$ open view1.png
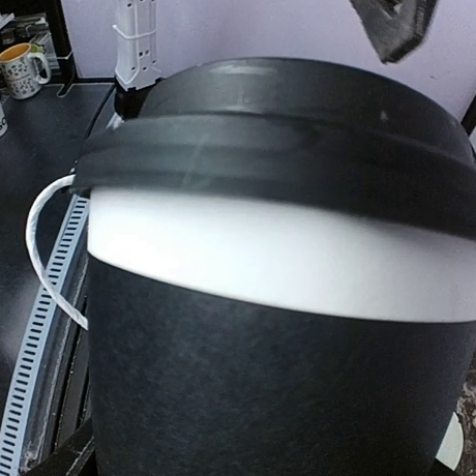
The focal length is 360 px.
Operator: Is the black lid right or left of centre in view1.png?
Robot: right
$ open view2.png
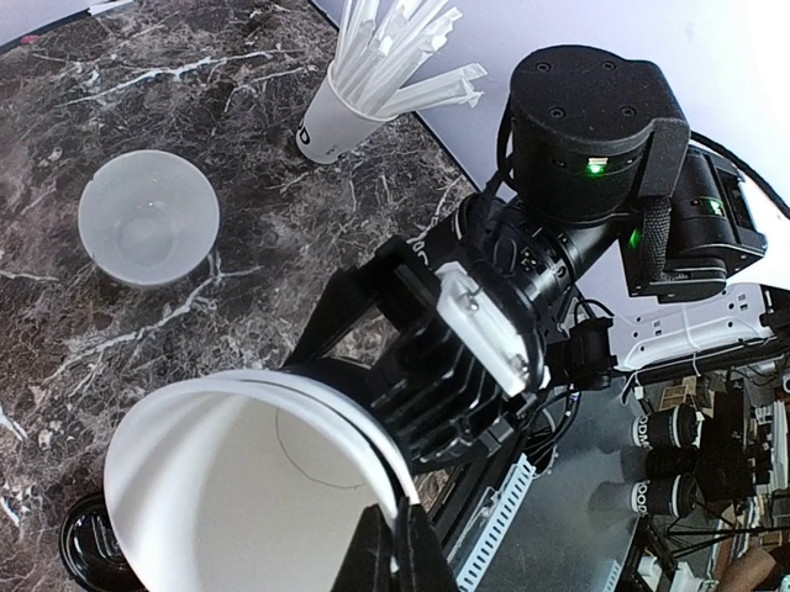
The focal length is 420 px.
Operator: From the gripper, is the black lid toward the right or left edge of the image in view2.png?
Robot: left
